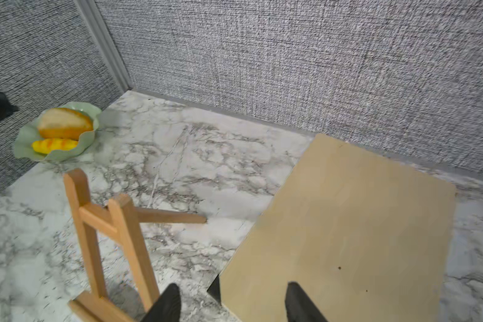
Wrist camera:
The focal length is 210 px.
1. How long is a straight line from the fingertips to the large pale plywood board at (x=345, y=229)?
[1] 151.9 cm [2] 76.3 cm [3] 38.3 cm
3
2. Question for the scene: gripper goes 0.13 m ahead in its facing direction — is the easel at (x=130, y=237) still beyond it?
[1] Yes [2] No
2
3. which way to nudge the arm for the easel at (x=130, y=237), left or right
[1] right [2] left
2
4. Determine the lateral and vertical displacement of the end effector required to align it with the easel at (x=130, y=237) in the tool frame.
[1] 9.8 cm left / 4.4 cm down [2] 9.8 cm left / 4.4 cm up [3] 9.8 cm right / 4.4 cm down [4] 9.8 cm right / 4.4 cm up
1
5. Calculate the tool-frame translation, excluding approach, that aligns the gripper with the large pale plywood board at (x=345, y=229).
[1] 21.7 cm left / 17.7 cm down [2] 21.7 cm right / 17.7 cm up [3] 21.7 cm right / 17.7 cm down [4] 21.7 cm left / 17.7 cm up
3
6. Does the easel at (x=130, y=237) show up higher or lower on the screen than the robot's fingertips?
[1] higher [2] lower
1
